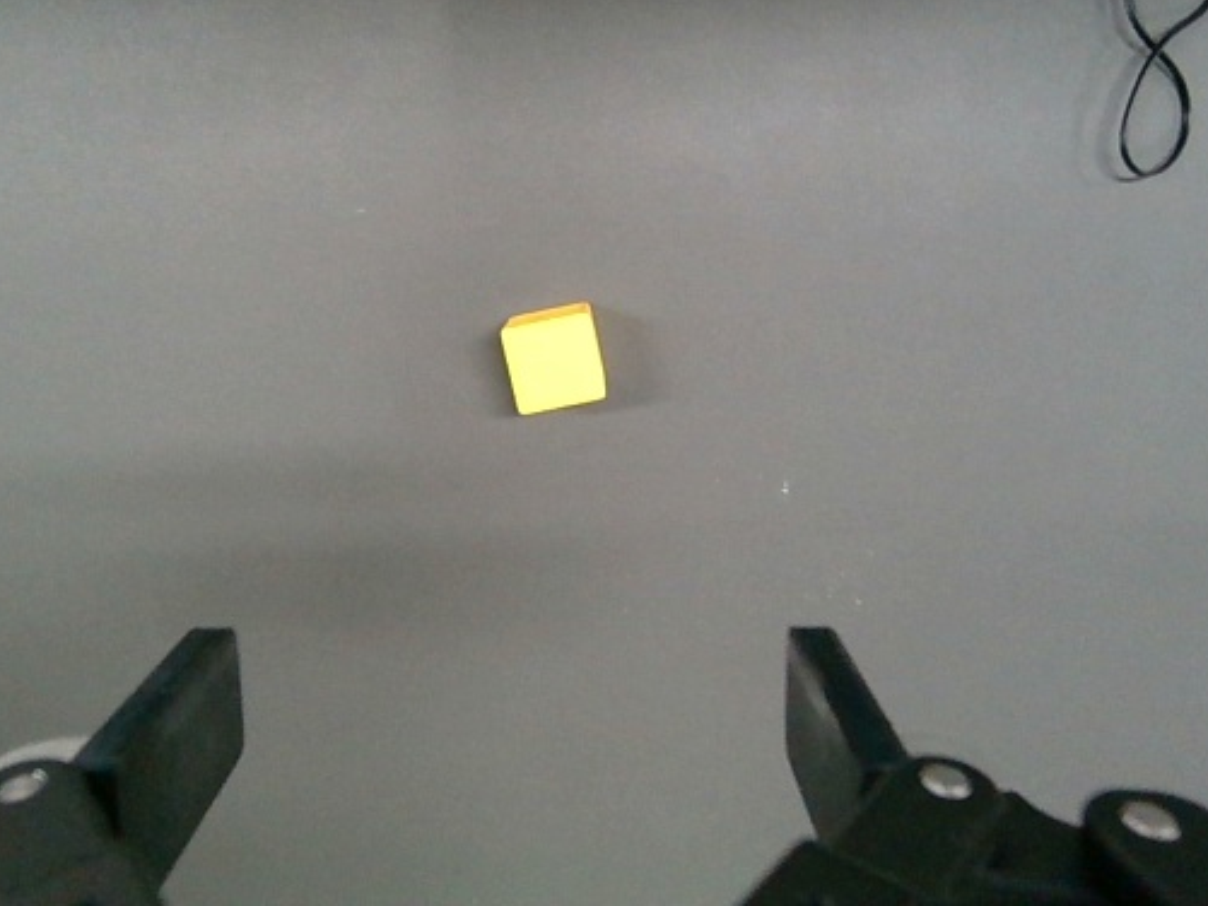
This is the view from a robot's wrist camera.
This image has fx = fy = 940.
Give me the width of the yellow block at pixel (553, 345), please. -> 2 in
